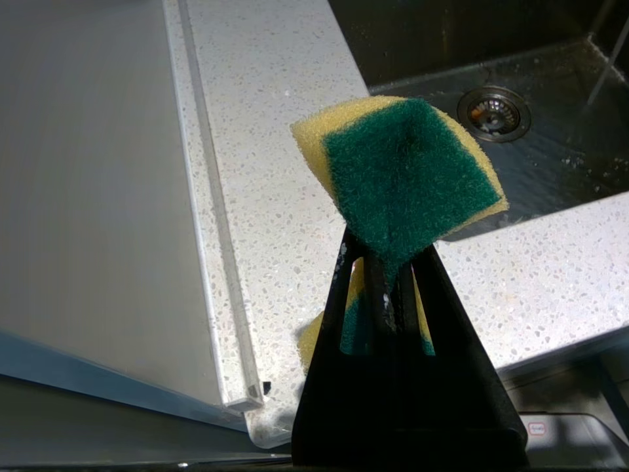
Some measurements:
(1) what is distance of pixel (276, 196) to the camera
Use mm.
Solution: 347 mm
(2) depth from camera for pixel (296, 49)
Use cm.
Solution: 42.5 cm
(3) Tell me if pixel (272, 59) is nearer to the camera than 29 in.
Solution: yep
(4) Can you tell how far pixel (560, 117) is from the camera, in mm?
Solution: 659 mm
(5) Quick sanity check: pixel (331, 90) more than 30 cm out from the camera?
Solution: yep
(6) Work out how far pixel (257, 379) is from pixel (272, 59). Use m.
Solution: 0.295 m
